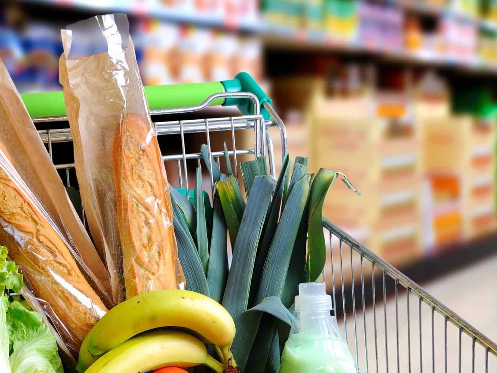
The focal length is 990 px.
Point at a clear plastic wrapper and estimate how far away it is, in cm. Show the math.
Location: (117, 158)
Edge pixels: (89, 18), (146, 290)
Size in pixels = sqrt((146 - 89)^2 + (290 - 18)^2) = 278 px
Actual size ≈ 34.9 cm
Distance from the camera = focal length * actual size / size in pixels = 990 * 34.9 / 278 = 124.3 cm
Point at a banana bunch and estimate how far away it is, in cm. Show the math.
Location: (153, 345)
Edge pixels: (79, 363), (232, 319)
Size in pixels = sqrt((232 - 79)^2 + (363 - 319)^2) = 159 px
Actual size ≈ 18.2 cm
Distance from the camera = focal length * actual size / size in pixels = 990 * 18.2 / 159 = 113.3 cm
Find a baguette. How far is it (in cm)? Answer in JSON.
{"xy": [13, 216], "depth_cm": 115.6}
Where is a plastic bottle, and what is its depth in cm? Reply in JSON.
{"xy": [313, 343], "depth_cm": 111.2}
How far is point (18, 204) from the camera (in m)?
1.163
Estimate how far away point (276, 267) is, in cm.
124.1
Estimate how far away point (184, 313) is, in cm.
111.9
